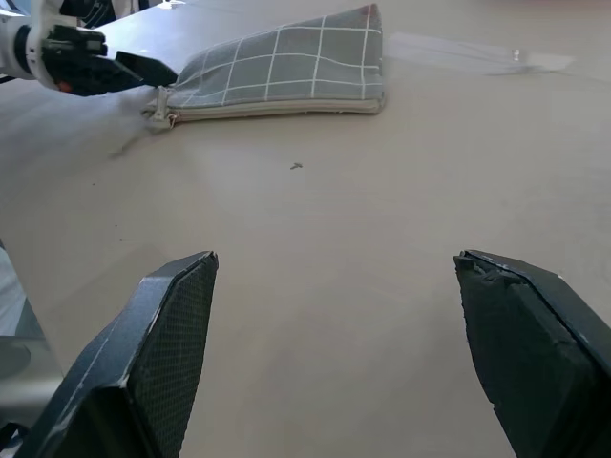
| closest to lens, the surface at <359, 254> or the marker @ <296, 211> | marker not visible |
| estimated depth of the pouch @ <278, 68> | 31.1 cm |
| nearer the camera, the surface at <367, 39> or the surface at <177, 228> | the surface at <177, 228> |
